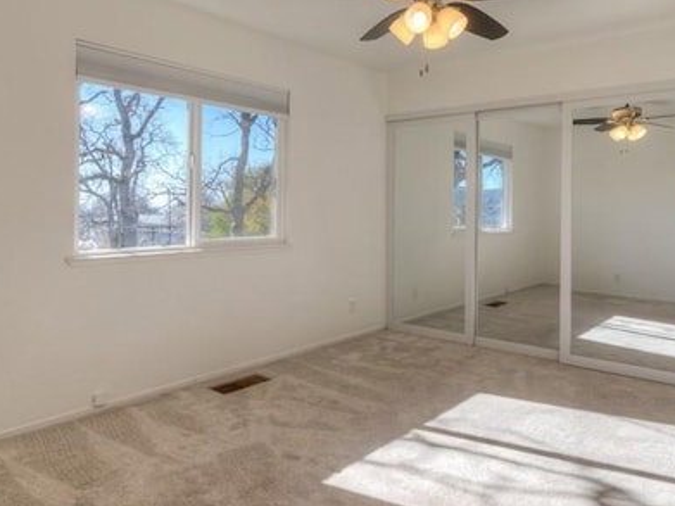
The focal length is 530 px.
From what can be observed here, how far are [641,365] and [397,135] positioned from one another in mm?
2822

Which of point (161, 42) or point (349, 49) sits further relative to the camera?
point (349, 49)

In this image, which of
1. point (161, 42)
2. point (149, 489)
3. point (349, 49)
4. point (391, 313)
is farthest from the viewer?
point (391, 313)

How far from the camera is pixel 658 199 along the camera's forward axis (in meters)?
3.71

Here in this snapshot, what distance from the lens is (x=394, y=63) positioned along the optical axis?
464 cm

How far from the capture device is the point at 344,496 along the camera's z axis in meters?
2.28

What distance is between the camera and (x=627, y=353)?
3754mm

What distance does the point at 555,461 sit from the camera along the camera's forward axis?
2.50 meters

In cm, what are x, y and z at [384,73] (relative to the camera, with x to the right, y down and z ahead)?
(45, -172, 494)

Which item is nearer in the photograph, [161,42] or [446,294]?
[161,42]

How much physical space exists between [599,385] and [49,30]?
12.8ft

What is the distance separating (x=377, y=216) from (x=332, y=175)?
0.71 meters

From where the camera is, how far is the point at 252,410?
3.22 metres

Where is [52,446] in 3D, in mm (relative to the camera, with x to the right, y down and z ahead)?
(-1373, 931, 2829)

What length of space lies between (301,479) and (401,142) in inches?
133

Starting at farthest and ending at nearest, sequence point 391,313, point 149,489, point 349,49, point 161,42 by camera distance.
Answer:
point 391,313
point 349,49
point 161,42
point 149,489

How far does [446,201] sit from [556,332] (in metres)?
1.46

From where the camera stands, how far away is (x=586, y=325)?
3986 mm

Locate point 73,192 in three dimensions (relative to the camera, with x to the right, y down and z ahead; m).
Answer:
(-1.43, -0.34, 3.06)

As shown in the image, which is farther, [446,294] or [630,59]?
[446,294]

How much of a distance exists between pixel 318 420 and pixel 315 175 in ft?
6.76

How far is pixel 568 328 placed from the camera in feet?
13.0

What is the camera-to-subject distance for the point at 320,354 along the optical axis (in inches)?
170
